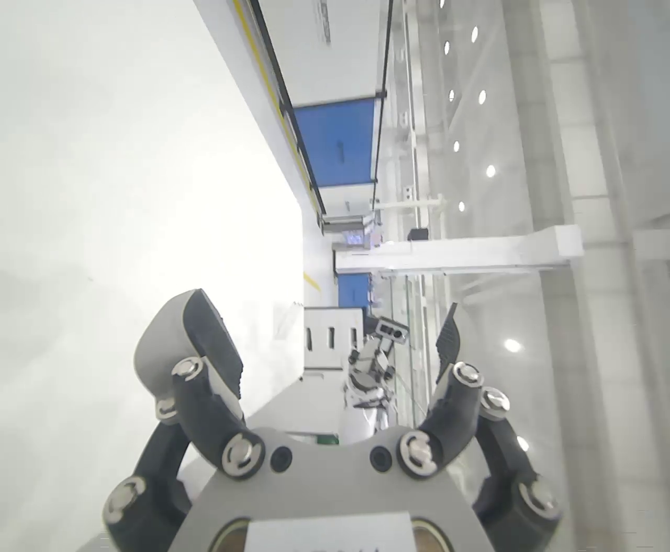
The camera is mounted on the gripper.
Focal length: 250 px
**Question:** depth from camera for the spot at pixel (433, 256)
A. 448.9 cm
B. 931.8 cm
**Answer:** A

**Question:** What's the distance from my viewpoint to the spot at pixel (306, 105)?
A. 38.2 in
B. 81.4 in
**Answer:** B

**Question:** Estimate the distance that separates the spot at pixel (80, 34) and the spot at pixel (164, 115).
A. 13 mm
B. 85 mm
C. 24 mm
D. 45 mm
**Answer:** B

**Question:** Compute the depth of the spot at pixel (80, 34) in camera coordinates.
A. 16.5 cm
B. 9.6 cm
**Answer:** A

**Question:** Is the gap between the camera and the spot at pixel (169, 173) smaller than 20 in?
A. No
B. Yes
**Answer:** B

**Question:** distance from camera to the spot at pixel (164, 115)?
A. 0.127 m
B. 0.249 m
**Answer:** B

